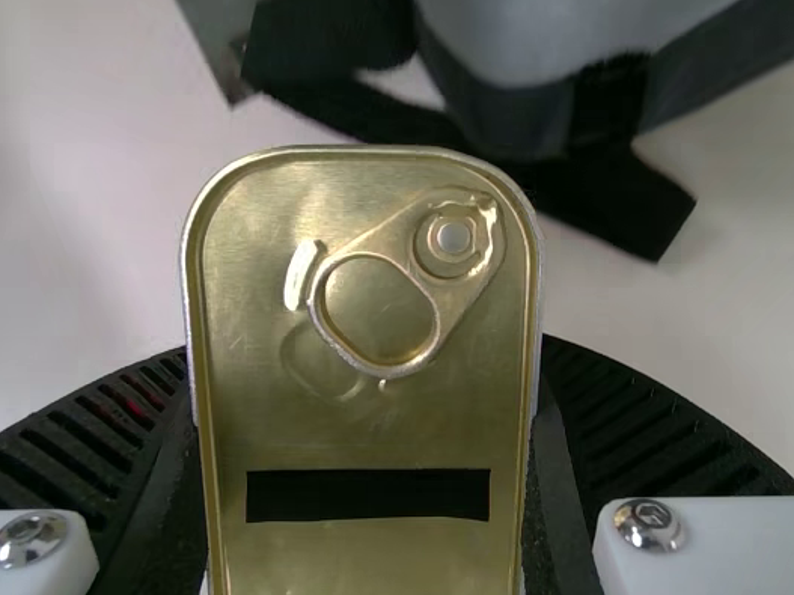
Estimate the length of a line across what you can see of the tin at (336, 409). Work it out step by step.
Physical span ≈ 5.1 cm
Endpoints: (196, 409), (529, 409)
Span in the image = 529 − 196 = 333 px
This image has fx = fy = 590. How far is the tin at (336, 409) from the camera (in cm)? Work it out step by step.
Distance = focal length × physical span ÷ span in the image = 590 × 5.1 ÷ 333 = 9.0 cm
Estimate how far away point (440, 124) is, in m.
0.228
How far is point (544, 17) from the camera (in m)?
0.228
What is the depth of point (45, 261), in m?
0.238
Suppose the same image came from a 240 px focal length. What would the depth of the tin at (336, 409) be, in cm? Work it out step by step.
Distance = focal length × physical span ÷ span in the image = 240 × 5.1 ÷ 333 = 3.7 cm
